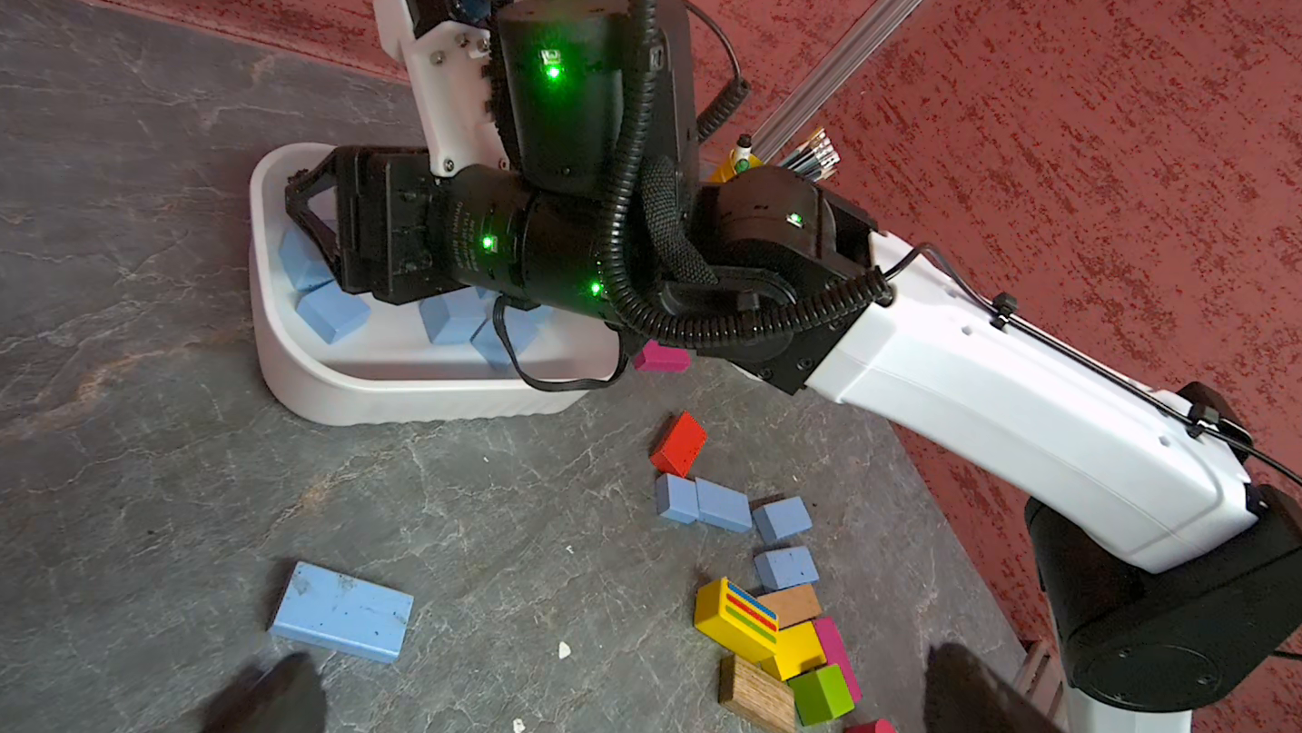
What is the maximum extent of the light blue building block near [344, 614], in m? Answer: roughly 0.060 m
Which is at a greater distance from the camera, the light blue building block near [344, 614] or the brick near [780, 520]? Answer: the brick
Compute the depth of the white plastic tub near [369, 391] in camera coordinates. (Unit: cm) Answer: roughly 31.2 cm
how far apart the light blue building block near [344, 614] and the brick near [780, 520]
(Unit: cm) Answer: roughly 37.2 cm
